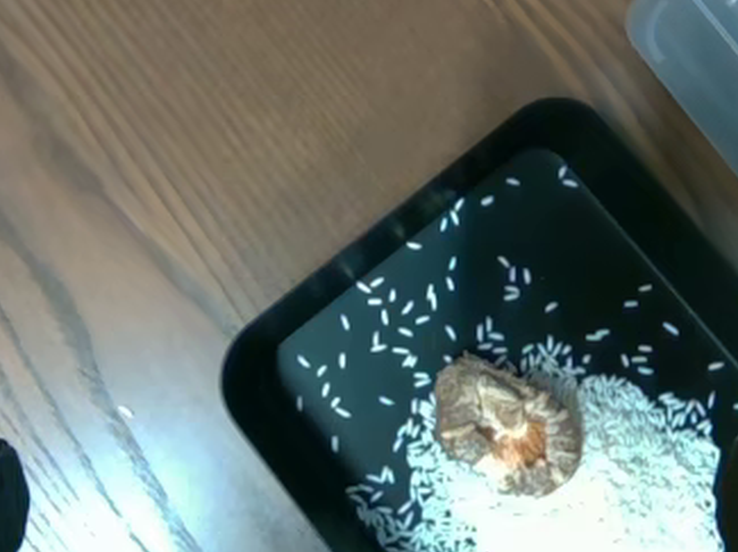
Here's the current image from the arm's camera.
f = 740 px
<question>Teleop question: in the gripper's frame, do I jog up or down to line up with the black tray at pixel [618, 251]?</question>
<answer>Down</answer>
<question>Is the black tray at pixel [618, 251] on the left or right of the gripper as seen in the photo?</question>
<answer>Right</answer>
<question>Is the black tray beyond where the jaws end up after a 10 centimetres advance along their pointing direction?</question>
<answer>Yes</answer>
